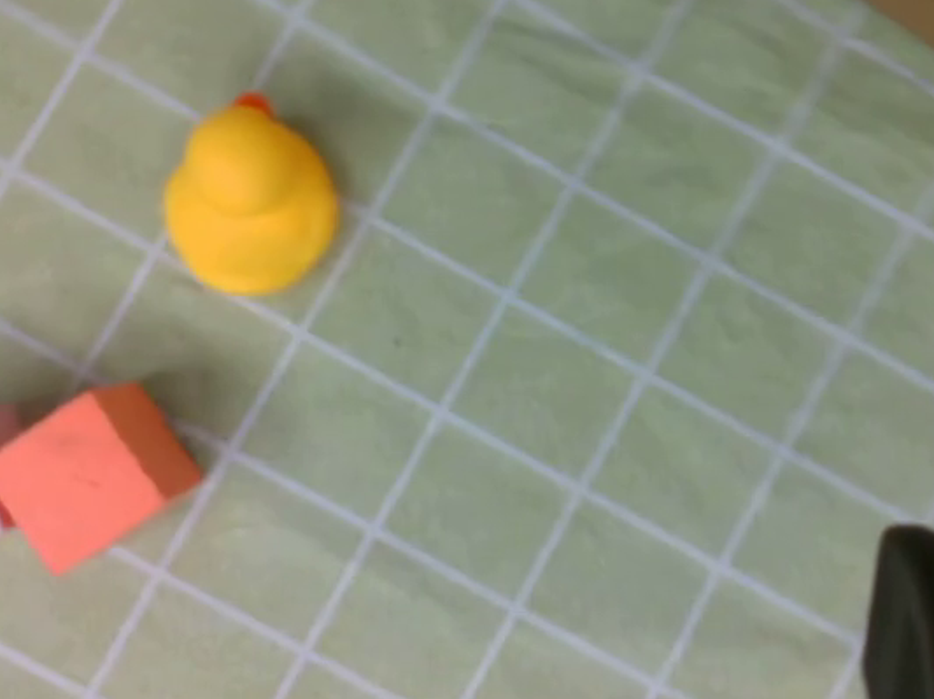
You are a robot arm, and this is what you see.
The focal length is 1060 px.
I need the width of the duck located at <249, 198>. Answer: Approximately 4.9 cm.
